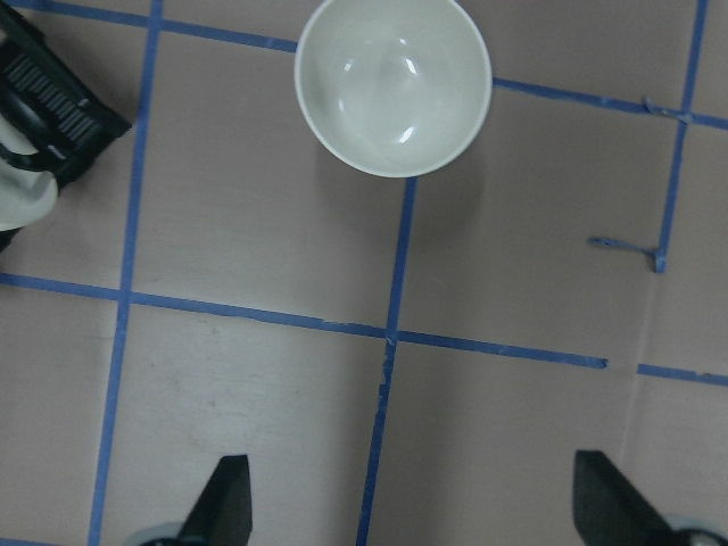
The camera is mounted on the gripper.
### Say the depth of the spot at column 250, row 414.
Roughly 480 mm from the viewpoint.

### Please tell me the depth of the spot at column 513, row 33 as seen from the camera.
Roughly 475 mm.

### From where this photo was taken, how far away is the spot at column 511, row 341?
Estimated at 491 mm.

### Estimate the distance from the camera to the spot at column 106, row 75.
Maybe 455 mm.

